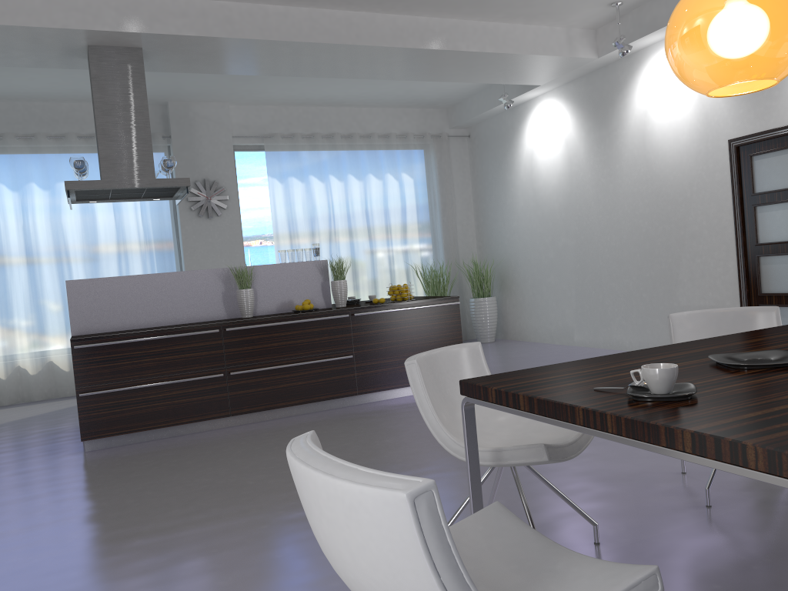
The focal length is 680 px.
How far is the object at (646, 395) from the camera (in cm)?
160.8
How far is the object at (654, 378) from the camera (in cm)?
160.8
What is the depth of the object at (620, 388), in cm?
170.2
